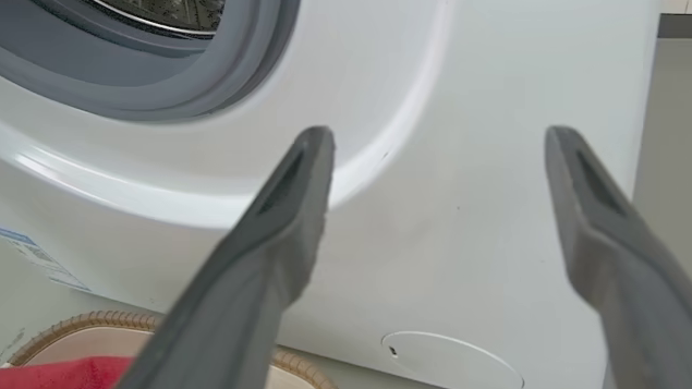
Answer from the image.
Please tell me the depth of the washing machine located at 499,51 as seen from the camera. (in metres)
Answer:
0.187 m
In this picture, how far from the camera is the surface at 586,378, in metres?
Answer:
0.372 m
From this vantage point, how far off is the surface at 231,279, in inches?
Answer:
3.2 in
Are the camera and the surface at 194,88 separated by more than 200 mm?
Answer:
Yes
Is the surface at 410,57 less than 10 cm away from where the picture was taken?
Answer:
No
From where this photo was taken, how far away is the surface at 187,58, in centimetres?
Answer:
36.0 cm
